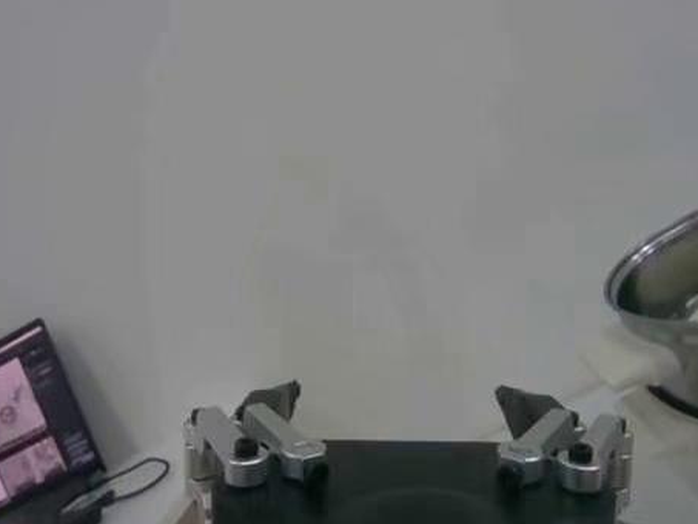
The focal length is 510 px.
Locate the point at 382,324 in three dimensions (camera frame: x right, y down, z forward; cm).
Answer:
(5.0, 9.1, 73.6)

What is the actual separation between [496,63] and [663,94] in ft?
0.705

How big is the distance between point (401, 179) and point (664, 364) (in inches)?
17.48

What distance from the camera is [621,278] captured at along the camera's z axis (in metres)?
0.434

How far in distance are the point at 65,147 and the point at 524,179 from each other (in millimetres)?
671

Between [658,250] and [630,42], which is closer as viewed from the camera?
[658,250]

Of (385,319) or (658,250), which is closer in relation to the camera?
(658,250)

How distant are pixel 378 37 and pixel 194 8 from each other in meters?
0.259

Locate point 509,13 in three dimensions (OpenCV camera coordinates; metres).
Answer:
(0.207, -0.320, 0.648)

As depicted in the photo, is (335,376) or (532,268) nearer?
(532,268)

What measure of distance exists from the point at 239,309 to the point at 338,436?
245 mm

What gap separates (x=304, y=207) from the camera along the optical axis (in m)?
0.733

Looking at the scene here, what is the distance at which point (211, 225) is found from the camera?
2.497 ft

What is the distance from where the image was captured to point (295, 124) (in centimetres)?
71.8

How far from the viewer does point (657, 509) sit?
44.5 cm

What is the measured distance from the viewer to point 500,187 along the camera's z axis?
681mm

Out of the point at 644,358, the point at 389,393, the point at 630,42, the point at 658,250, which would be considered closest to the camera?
the point at 644,358

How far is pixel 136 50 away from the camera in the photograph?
74.3cm

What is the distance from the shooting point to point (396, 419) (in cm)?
74.9

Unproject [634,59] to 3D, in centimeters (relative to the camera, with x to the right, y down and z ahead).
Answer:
(36.3, -25.7, 62.9)

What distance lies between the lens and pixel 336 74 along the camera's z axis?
2.294 ft

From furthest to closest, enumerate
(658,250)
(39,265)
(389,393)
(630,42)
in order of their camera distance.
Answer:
(39,265)
(389,393)
(630,42)
(658,250)

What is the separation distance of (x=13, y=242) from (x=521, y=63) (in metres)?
0.801
